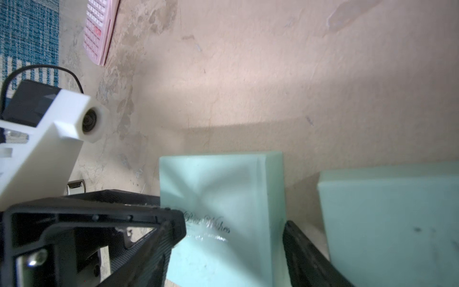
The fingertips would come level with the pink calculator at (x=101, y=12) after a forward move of 22 centimetres.
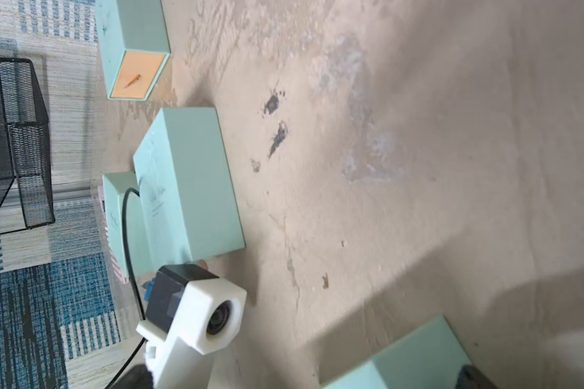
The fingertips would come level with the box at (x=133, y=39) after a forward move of 23 centimetres.
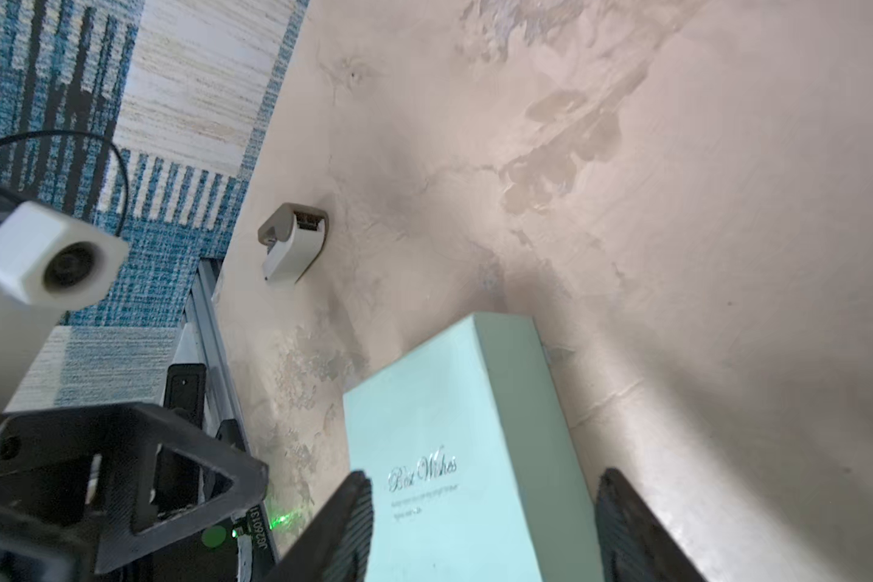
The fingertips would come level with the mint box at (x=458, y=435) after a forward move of 4 centimetres.
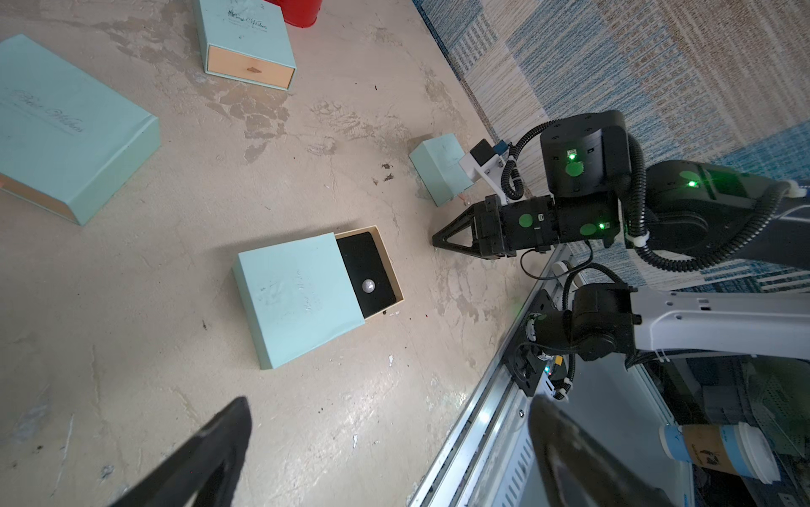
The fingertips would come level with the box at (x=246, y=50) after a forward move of 29 centimetres.
